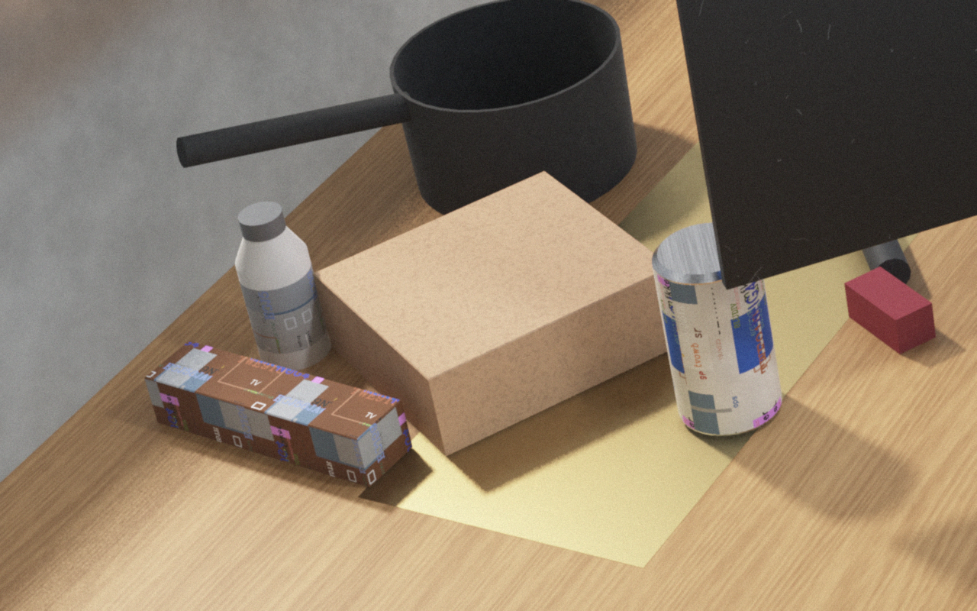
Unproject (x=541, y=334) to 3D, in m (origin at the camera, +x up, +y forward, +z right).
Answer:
(-0.019, 1.816, 0.034)

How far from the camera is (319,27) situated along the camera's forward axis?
2416mm

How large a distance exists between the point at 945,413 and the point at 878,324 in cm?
9.6

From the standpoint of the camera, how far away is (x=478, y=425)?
1.821 meters

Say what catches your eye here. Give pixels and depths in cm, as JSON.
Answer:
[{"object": "box", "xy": [280, 412], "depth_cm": 182.6}, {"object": "can", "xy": [715, 338], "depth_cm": 173.7}]

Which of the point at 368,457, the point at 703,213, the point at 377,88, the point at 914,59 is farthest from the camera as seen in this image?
the point at 377,88

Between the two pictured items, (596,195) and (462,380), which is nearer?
(462,380)

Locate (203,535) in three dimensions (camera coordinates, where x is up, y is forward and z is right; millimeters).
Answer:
(-145, 1797, -180)

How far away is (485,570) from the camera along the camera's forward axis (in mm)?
1715

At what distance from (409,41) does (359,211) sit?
5.15 inches

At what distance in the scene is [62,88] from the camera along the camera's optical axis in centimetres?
215.0

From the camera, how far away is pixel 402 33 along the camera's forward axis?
8.275 ft

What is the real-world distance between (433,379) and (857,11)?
0.365 meters

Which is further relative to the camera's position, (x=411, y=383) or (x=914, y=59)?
(x=411, y=383)

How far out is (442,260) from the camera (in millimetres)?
1903

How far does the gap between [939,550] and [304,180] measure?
0.919 metres

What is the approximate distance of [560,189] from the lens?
6.403 feet

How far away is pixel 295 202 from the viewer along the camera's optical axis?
2.425 meters
